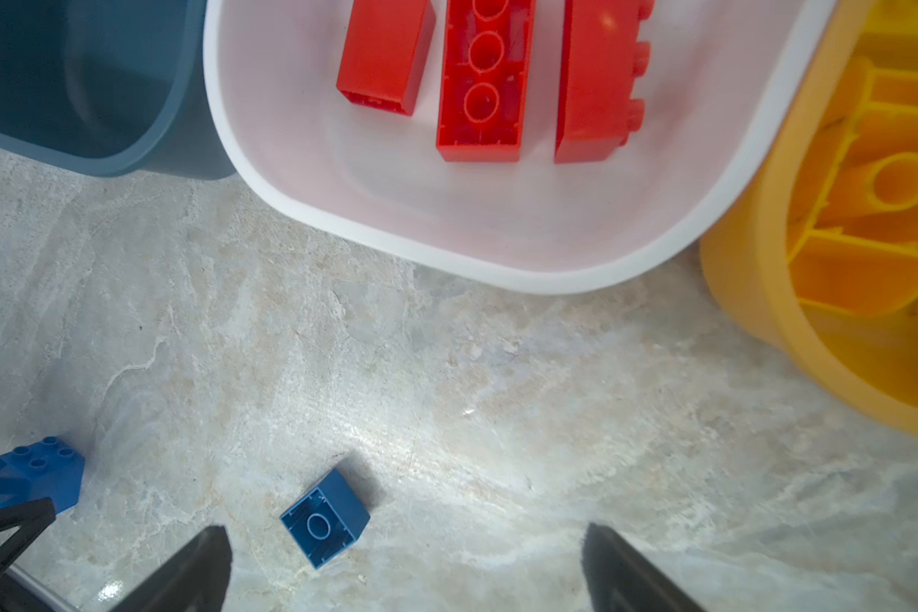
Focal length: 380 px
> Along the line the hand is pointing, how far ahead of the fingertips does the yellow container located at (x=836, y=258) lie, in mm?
42 mm
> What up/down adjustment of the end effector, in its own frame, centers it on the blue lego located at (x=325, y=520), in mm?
77 mm down
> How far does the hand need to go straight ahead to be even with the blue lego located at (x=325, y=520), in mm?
69 mm
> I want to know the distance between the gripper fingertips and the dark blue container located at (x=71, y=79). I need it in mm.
291 mm
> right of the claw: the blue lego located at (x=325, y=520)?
no
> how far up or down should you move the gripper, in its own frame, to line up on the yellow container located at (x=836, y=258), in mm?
57 mm up
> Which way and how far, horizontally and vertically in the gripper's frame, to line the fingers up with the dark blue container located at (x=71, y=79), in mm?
188 mm left, then 112 mm up
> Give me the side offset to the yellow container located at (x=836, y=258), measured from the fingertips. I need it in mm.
123 mm right
